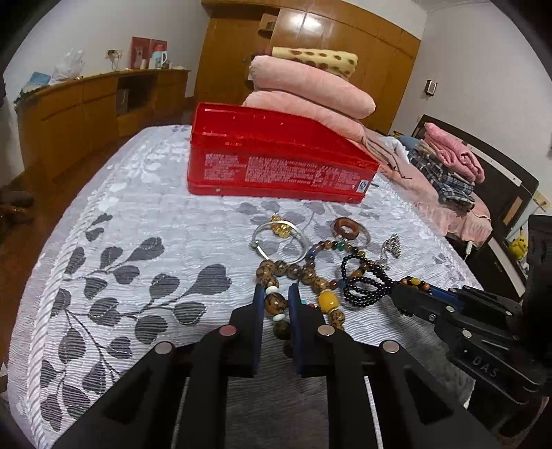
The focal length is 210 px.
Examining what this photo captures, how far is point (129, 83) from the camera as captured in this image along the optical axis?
121.0cm

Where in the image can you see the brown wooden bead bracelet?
(276, 304)

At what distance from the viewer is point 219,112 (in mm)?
343

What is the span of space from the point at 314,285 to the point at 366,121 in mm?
3674

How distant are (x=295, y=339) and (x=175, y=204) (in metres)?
0.172

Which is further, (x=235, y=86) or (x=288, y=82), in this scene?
(x=235, y=86)

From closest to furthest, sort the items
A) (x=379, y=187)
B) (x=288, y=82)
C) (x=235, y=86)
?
1. (x=379, y=187)
2. (x=288, y=82)
3. (x=235, y=86)

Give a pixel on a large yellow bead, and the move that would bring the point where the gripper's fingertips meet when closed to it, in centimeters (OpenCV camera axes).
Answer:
[328, 299], offset (3.7, 1.0, 1.1)

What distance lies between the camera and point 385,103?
8.690ft

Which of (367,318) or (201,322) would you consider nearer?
(201,322)

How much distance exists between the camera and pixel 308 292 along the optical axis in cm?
15.5

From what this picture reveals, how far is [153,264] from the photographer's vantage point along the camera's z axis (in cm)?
13.6

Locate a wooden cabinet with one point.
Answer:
(86,114)

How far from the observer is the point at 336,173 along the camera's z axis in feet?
0.811

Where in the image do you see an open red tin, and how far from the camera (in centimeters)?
(276,162), 21.5 centimeters

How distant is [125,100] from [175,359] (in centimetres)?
209.1

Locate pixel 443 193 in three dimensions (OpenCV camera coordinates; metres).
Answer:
(0.887, -0.224, 0.848)

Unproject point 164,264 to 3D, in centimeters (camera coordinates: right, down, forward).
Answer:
(-8.2, 2.1, 14.0)

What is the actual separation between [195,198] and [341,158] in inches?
6.78

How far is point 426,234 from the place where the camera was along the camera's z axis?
0.292m

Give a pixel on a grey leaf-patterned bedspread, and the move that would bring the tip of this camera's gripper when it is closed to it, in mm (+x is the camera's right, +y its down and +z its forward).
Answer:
(138, 221), offset (-124, -47, 32)

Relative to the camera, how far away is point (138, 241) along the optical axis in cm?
14.7
